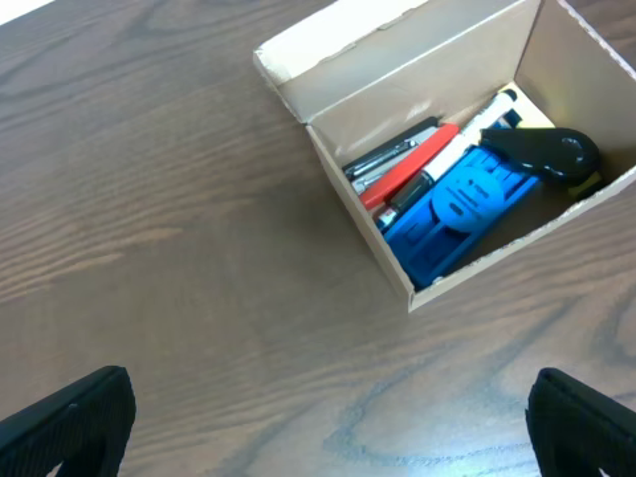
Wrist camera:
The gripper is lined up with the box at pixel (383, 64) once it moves 1.6 in right and 2.0 in up.
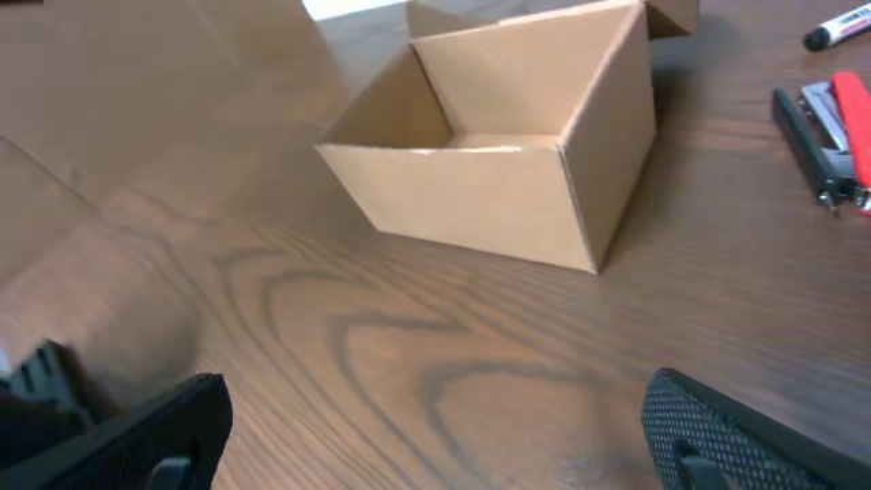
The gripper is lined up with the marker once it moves 10.9 in right and 3.2 in up.
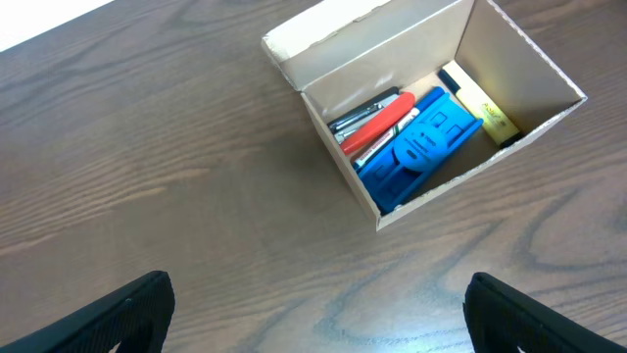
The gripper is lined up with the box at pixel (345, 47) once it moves 1.5 in right and 1.6 in up.
